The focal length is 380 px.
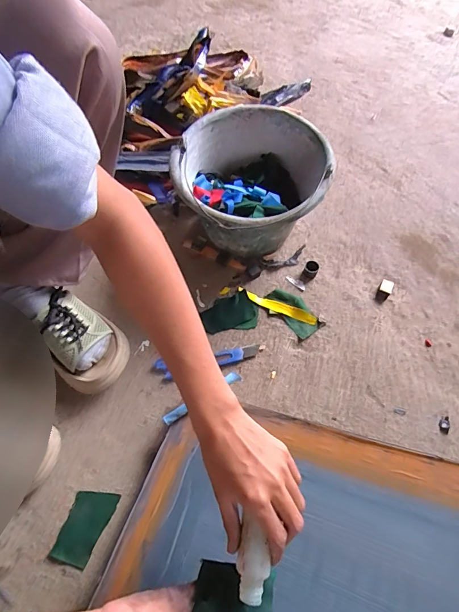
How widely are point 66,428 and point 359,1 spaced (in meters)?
1.405

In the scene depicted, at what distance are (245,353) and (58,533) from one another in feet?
1.132

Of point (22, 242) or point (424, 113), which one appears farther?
point (424, 113)

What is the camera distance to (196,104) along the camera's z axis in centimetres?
74.3

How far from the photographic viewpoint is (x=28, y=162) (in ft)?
0.765

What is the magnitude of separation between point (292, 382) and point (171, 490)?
232mm

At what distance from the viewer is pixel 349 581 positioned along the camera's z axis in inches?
14.36

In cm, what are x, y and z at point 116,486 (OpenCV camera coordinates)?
(-15.2, 24.3, 50.5)

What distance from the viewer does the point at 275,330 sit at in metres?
0.618

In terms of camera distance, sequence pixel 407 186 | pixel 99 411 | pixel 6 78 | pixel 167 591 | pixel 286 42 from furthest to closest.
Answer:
pixel 286 42
pixel 407 186
pixel 99 411
pixel 167 591
pixel 6 78

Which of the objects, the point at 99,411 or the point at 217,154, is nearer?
the point at 99,411

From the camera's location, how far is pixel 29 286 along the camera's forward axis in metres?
0.523

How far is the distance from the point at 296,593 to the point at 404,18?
143.3cm

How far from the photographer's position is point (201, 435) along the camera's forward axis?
1.134 ft

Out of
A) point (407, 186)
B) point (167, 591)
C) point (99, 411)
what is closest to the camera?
point (167, 591)

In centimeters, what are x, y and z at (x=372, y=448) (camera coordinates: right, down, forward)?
(16.2, 16.1, 42.5)

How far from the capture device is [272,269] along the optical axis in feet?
2.207

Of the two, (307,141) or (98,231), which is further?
(307,141)

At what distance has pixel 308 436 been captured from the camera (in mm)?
453

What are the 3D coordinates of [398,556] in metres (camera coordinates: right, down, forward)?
(0.164, 0.243, 0.364)

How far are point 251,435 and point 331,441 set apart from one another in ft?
0.464

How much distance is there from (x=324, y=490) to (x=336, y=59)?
3.409ft

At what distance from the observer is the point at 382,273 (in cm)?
68.2
